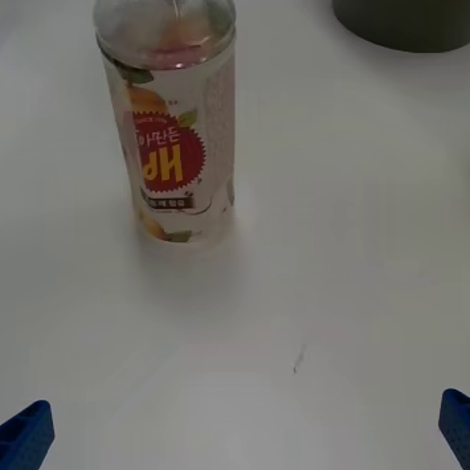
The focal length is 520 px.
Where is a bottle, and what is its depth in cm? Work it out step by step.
Pixel: (166, 35)
Endpoints: (99, 45), (233, 45)
Size in pixels = 233 − 99 = 134 px
Actual size ≈ 6.1 cm
Depth = focal length × actual size / size in pixels = 520 × 6.1 / 134 = 23.7 cm
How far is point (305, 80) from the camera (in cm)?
45.4
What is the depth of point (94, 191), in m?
0.37
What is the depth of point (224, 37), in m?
0.24
